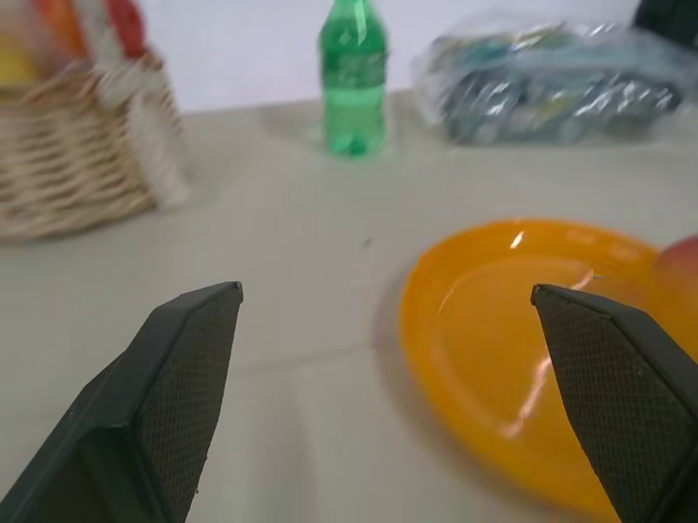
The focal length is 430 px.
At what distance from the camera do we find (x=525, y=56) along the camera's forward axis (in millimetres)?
494

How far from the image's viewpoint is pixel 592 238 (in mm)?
307

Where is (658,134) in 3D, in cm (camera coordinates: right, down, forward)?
(34.8, -14.7, 47.7)

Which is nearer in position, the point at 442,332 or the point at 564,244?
the point at 442,332

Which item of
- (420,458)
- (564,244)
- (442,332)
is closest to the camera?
(420,458)

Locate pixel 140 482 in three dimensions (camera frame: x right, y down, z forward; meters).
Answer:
(-0.029, 0.031, 0.060)

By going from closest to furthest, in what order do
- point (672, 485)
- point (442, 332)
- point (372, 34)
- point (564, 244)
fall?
point (672, 485), point (442, 332), point (564, 244), point (372, 34)

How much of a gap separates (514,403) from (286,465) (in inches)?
4.60

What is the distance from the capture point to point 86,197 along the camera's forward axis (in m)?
0.360

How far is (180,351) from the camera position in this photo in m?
0.068

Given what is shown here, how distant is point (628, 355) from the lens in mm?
69

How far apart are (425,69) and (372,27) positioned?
0.128 m

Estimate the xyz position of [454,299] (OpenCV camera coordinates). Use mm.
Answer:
(68, 22, 278)

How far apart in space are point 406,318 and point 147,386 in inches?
7.83

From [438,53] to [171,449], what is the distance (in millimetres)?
563

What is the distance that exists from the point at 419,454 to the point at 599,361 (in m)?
0.145

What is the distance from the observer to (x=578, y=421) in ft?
0.277

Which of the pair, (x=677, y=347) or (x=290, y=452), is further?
(x=290, y=452)

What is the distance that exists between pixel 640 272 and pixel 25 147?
0.457 m

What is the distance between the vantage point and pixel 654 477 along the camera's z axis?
64 millimetres

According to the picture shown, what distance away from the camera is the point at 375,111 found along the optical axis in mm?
451

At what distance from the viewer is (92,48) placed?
0.329 m

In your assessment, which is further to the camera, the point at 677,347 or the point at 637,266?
the point at 637,266
